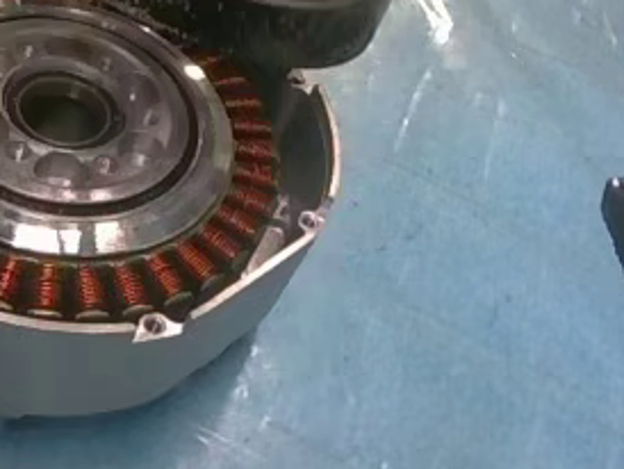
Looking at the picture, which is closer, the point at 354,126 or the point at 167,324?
the point at 167,324

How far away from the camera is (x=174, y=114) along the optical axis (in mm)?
145

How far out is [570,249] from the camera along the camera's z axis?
8.07 inches

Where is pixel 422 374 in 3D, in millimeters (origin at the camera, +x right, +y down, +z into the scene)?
(19, 24, 163)

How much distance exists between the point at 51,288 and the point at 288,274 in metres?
0.036

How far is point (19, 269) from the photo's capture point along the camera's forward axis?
0.118 meters

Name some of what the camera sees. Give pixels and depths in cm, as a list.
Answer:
- motor housing [64,167]: 13.0 cm

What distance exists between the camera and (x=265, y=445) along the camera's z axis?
0.143 metres

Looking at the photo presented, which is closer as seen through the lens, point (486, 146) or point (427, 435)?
point (427, 435)

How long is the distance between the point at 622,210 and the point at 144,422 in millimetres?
75

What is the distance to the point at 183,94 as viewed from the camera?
149 millimetres

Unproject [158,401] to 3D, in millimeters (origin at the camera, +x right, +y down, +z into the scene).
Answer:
(-24, 26, 140)

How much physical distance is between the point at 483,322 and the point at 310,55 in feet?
0.208

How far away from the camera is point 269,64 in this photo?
153 mm

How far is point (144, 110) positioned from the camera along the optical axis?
144mm

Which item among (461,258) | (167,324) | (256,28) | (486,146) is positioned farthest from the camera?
(486,146)

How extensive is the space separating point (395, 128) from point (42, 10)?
0.087 metres

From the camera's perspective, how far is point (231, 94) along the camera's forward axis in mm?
154
